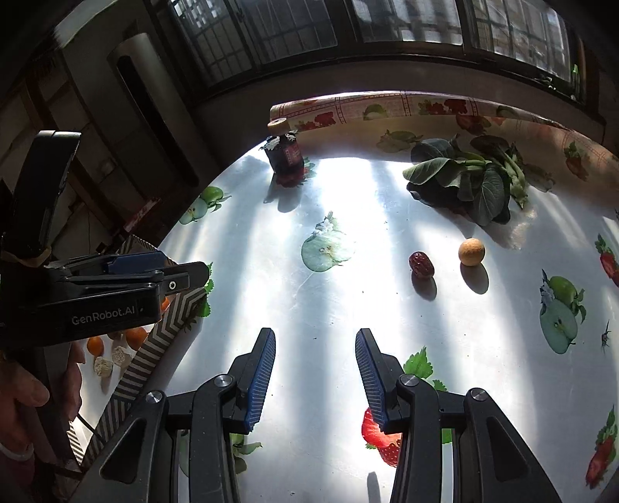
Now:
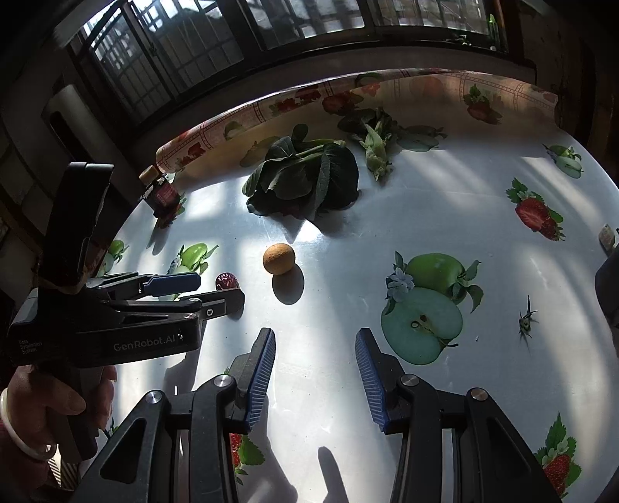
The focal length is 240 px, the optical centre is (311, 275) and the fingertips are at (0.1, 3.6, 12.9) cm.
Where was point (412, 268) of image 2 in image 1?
[552, 284]
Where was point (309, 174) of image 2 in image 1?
[471, 183]
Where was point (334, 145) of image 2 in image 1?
[495, 166]
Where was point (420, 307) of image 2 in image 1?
[558, 313]
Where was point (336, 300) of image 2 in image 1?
[511, 297]
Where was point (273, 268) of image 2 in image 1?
[467, 260]
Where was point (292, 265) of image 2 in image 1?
[479, 261]
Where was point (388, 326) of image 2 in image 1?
[543, 323]
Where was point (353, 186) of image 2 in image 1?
[507, 207]
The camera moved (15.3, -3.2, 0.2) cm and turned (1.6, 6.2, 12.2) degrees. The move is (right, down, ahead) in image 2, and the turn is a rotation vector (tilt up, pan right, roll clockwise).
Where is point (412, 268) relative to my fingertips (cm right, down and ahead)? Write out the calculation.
Match in image 1: (552, 284)
Lens distortion: too large to triangulate
Estimated depth ≈ 17.8 cm
Right of the camera ≈ 8.0 cm
Down from the camera ≈ -0.5 cm
From the fingertips = (right, down, depth) - fingertips = (8.0, -0.5, 17.8) - (0.1, 3.6, 12.9) = (7.9, -4.1, 4.9) cm
Between the fingers? no
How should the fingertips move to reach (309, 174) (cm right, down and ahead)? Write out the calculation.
Match in image 1: (471, 183)
Lens distortion: too large to triangulate
Estimated depth ≈ 26.0 cm
Right of the camera ≈ -0.3 cm
Down from the camera ≈ -11.6 cm
From the fingertips = (right, down, depth) - fingertips = (-0.3, -11.6, 26.0) - (0.1, 3.6, 12.9) = (-0.4, -15.2, 13.1) cm
Between the fingers? no
